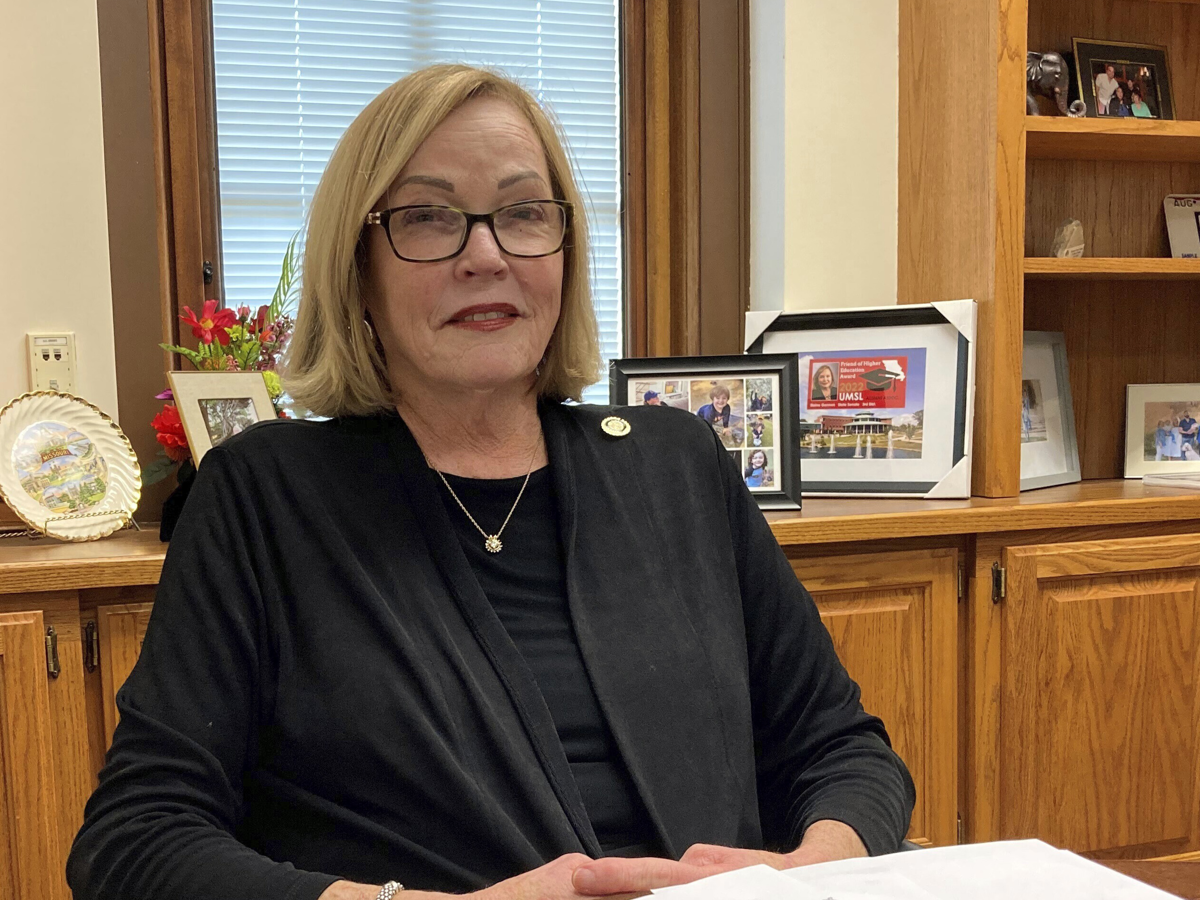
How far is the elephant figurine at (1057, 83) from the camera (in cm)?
267.2
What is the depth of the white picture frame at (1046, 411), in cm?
273.4
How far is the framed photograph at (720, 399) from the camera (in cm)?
233.0
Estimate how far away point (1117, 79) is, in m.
2.791
